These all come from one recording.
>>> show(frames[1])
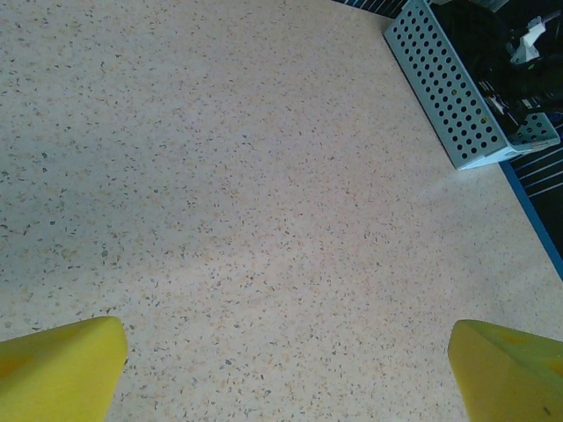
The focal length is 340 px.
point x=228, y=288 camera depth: 0.27 m
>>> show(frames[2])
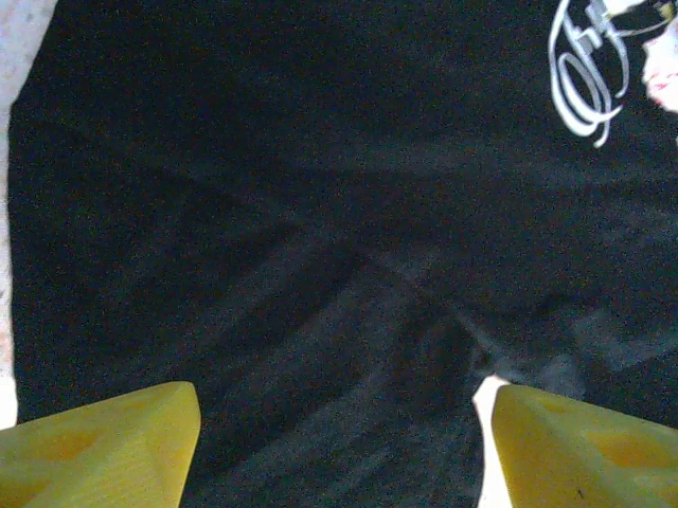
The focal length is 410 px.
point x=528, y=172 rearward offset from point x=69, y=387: 0.06 m
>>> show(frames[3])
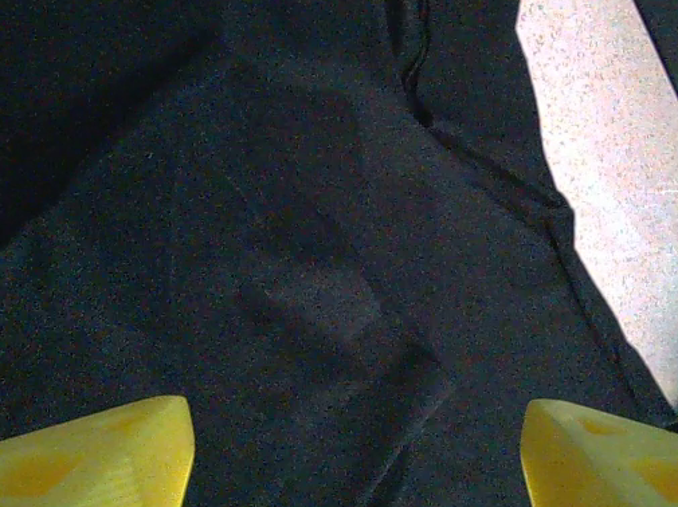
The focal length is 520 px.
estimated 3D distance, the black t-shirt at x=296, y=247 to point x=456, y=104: 0.12 m
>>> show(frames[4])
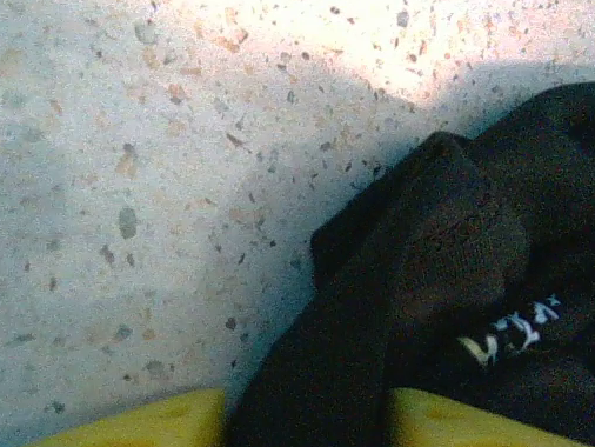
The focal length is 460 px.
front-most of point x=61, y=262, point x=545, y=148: point x=61, y=262
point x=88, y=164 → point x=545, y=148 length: 0.10 m
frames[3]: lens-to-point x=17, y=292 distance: 0.14 m
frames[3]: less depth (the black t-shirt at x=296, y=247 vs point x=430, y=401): the black t-shirt at x=296, y=247
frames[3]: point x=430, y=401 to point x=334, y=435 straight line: 0.06 m
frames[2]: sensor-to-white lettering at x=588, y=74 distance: 0.23 m
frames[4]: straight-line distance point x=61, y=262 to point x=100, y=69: 0.03 m
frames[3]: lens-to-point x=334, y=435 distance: 0.22 m
